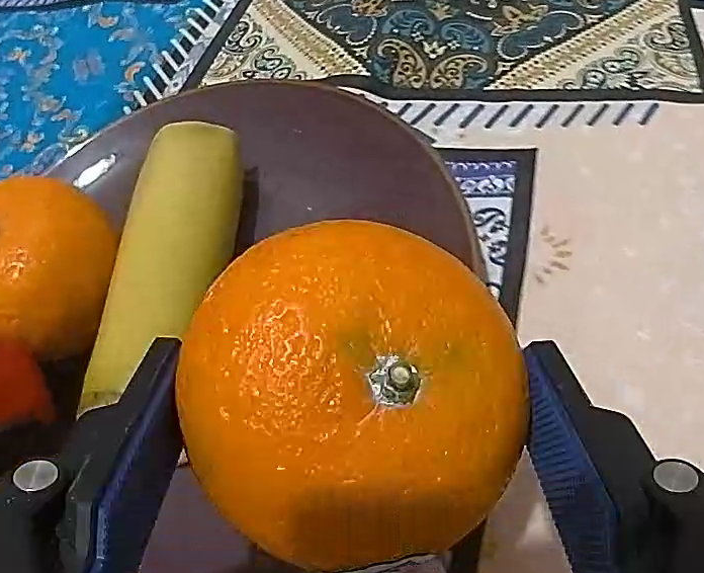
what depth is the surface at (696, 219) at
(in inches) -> 7.2 inches
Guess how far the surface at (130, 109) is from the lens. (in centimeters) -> 26.7 centimeters
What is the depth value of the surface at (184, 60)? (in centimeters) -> 28.6 centimeters
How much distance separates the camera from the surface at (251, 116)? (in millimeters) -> 230 millimeters
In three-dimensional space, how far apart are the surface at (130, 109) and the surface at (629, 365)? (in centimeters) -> 23.2 centimeters
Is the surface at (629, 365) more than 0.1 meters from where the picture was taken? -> Yes
